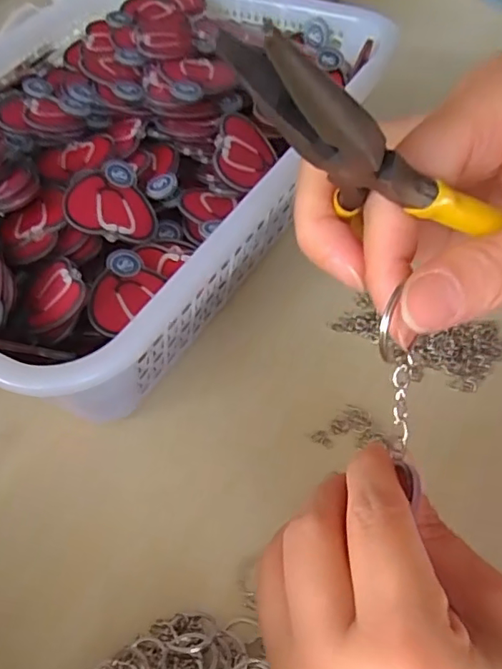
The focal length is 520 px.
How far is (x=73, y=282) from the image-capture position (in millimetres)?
292

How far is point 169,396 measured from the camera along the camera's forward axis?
0.30 metres

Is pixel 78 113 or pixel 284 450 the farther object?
pixel 78 113

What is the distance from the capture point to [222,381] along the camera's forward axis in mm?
309

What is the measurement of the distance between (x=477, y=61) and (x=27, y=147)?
440 millimetres

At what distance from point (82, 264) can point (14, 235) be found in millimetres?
42

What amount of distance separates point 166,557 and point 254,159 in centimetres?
24.5

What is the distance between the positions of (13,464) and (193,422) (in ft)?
0.34

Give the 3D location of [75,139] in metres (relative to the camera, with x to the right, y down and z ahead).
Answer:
(-0.113, -0.113, 0.372)

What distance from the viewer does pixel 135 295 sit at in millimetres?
298

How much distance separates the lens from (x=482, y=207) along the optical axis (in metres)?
0.15

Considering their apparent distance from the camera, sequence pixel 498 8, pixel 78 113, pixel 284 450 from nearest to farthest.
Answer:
pixel 284 450
pixel 78 113
pixel 498 8

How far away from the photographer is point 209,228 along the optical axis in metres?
0.32

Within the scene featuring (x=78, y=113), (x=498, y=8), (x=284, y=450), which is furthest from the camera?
(x=498, y=8)

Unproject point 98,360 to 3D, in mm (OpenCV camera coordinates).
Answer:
(-68, 16, 231)

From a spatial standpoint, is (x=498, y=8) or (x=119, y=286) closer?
(x=119, y=286)

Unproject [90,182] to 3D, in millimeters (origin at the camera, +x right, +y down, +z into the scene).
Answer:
(-94, -78, 332)

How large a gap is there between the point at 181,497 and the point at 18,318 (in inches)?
5.29

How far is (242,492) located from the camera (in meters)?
0.26

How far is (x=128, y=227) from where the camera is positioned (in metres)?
0.33

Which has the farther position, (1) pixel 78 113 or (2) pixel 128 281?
(1) pixel 78 113

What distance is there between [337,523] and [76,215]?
0.25 metres

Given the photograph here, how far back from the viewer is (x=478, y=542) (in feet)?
0.79
